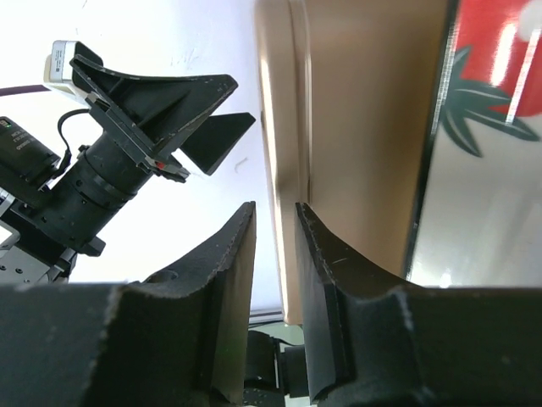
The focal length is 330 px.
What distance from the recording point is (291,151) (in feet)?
0.483

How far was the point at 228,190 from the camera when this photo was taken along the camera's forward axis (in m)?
0.632

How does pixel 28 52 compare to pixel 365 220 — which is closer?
pixel 365 220

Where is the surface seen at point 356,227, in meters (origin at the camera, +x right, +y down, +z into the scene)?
(0.042, 0.011, 0.172)

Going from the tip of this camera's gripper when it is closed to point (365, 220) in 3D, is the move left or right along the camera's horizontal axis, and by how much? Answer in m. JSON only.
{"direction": "right", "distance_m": 0.048}

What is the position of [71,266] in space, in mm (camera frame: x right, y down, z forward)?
(-196, 59, 316)

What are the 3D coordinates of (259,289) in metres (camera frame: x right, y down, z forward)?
(-0.035, 0.191, 0.755)

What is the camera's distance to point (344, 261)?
0.286 ft

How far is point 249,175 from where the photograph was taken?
0.620 m

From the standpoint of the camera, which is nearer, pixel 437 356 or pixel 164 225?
pixel 437 356

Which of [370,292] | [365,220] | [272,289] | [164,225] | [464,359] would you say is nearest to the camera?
[464,359]

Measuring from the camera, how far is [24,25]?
1.607 feet

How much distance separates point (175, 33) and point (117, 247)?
0.433 m

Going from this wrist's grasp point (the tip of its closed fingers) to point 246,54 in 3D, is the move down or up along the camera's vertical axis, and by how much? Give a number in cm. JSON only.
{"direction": "up", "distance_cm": 25.6}

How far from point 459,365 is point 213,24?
56.4 cm

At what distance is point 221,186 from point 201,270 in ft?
1.825

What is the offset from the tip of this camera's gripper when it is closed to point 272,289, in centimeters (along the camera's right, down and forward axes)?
(-0.5, 17.5, 60.6)

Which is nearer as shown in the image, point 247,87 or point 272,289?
point 247,87

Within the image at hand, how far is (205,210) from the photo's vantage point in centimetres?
65.2

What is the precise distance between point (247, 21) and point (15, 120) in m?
0.423

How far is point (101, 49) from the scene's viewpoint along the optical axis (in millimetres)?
511

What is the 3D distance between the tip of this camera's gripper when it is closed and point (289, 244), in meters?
0.023

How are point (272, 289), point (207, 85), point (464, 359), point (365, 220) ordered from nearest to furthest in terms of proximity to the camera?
point (464, 359) → point (365, 220) → point (207, 85) → point (272, 289)

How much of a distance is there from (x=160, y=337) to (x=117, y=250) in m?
0.726

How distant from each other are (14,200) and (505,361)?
351 mm

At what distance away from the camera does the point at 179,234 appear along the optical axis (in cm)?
67.6

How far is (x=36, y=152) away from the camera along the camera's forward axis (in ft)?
0.949
